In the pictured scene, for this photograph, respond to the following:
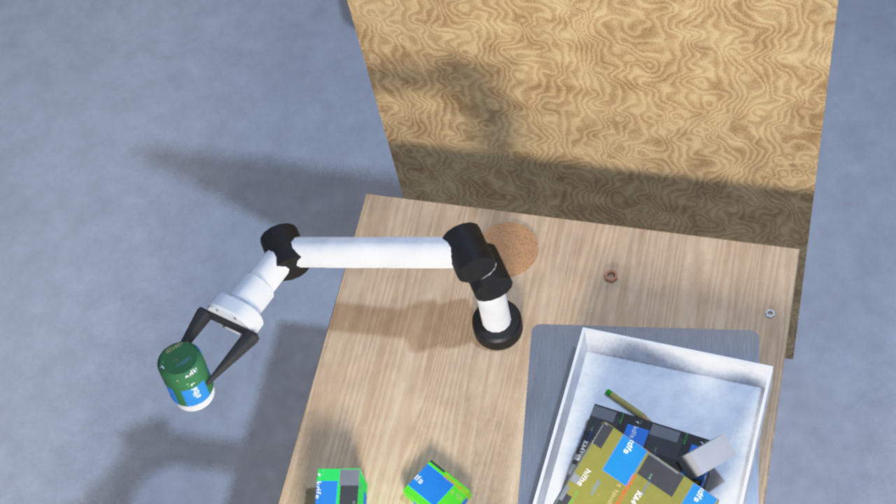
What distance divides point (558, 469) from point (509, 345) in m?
0.227

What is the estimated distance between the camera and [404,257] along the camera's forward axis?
248.8 centimetres

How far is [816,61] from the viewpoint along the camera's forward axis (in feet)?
8.276

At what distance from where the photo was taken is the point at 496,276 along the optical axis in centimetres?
250.5

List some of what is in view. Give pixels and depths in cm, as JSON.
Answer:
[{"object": "coaster", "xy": [514, 246], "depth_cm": 277.9}, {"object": "nut", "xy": [612, 279], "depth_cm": 271.8}]

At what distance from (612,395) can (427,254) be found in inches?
15.44

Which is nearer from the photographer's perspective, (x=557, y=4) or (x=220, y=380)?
(x=557, y=4)

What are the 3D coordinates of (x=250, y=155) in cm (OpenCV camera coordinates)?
(-45.8, -22.5, 383.7)

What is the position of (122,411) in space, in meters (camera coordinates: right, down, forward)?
(-0.698, 0.341, 3.551)

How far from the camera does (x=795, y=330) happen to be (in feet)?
10.830

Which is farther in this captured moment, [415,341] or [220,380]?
[220,380]

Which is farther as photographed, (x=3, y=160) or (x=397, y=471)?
(x=3, y=160)

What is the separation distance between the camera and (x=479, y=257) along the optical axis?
7.987ft

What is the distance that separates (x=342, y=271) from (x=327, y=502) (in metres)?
1.181

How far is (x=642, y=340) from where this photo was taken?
2.585 meters

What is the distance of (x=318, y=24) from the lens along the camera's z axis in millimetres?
4001

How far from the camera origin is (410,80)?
2816mm

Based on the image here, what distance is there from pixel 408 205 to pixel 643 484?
2.296 ft
